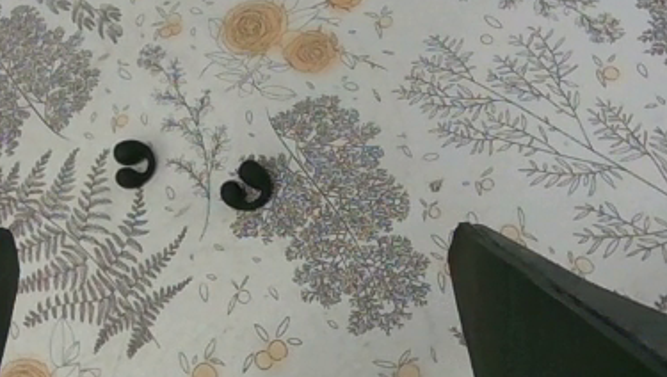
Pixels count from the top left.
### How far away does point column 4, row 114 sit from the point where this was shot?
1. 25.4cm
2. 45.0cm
2

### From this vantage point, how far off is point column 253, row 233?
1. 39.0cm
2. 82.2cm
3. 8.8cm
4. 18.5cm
1

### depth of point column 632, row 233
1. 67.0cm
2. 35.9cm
2

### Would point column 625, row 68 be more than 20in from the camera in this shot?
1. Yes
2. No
2

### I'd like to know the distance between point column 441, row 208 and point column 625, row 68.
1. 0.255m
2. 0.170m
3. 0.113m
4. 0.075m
3

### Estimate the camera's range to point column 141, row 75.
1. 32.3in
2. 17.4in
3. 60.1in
2

